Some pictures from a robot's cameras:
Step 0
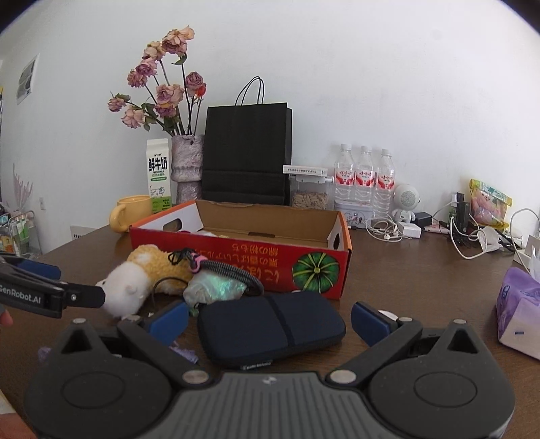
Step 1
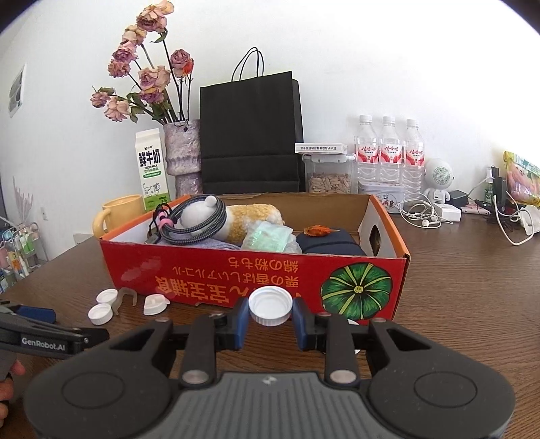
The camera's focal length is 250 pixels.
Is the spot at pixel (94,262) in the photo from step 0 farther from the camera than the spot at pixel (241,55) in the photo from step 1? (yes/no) no
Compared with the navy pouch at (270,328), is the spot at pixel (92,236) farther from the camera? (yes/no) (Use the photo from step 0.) yes
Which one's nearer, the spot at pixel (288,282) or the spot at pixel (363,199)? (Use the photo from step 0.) the spot at pixel (288,282)
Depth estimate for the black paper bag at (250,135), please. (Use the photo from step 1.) approximately 557mm
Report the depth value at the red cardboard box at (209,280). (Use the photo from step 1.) approximately 225mm
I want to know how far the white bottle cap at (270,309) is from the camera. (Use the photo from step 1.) approximately 138mm
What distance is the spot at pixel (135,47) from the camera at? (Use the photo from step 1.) approximately 395mm
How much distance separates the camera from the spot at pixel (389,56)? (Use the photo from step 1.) approximately 472mm
